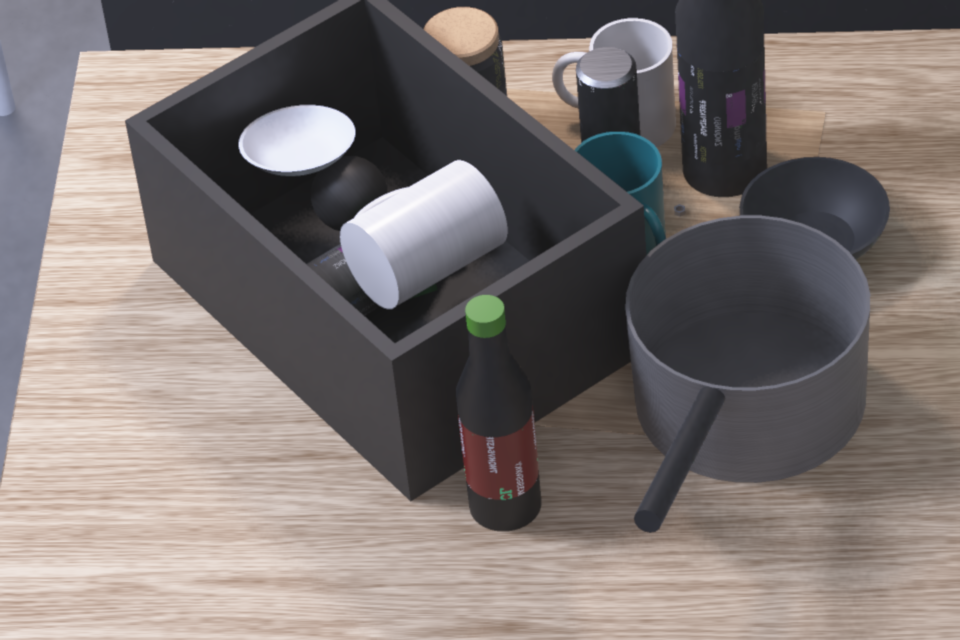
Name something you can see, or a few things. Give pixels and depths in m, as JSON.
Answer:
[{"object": "bottle", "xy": [497, 425], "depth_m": 2.784}, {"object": "pot", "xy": [746, 335], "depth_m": 3.003}]

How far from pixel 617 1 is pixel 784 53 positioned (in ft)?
0.86

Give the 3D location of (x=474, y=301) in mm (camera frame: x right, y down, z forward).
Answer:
(-4, -14, 2738)

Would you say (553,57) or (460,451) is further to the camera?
(553,57)

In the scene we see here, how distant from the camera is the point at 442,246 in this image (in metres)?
2.87

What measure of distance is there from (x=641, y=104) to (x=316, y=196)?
0.32 metres

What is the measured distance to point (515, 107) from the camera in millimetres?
2979

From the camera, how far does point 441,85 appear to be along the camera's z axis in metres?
3.05

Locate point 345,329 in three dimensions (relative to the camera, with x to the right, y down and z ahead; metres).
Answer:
(-0.108, 0.008, 2.831)

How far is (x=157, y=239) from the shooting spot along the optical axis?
308.8cm

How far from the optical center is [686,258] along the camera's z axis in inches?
116.52

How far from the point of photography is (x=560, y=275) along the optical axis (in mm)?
2865

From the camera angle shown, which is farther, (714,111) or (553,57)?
(553,57)

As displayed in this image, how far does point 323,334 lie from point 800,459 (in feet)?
1.32

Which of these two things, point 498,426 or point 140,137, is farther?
point 140,137

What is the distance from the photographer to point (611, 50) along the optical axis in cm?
307.4

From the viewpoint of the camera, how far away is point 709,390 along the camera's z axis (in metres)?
2.81

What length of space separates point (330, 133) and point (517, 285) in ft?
1.03
